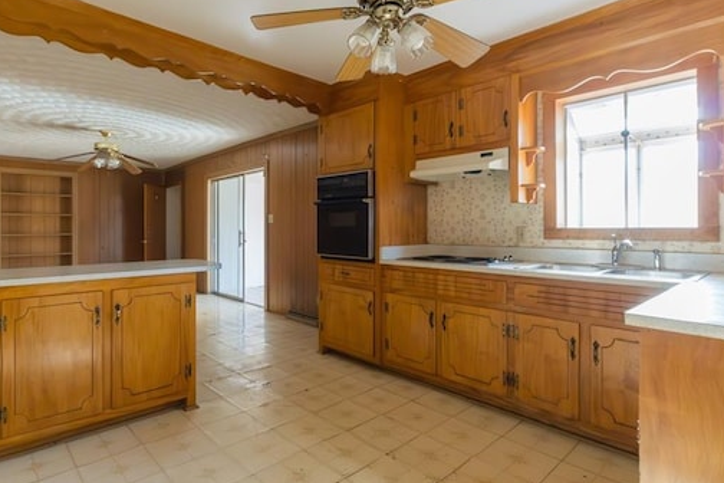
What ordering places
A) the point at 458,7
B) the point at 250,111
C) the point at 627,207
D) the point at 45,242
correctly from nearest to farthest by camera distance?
1. the point at 458,7
2. the point at 627,207
3. the point at 250,111
4. the point at 45,242

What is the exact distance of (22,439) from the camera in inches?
79.8

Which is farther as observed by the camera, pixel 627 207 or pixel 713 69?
pixel 627 207

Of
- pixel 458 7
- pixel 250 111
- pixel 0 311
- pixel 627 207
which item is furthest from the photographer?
pixel 250 111

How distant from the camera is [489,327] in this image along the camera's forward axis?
2.77m

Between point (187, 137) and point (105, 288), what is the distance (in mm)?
3746

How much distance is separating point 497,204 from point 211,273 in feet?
18.1

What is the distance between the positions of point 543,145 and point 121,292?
306cm

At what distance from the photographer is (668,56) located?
7.64ft

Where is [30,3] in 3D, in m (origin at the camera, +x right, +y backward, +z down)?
(-1.77, -1.94, -1.27)

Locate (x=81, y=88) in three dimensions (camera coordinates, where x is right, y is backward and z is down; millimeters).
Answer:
(-2584, -3429, -1407)

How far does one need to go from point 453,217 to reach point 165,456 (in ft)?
8.96

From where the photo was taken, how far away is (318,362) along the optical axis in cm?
365

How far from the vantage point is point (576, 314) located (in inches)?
94.6

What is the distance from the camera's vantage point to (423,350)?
3.14 meters

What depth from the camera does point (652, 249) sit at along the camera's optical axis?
2.68 metres

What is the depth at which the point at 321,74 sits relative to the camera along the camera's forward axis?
3.38m

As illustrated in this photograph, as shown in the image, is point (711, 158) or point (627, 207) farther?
point (627, 207)

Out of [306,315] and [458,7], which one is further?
[306,315]

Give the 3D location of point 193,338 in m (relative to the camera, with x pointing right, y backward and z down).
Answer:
(-1.14, -2.67, 0.65)

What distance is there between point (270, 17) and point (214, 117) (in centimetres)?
316

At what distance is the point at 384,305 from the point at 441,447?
50.1 inches

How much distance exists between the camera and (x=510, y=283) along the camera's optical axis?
2657mm
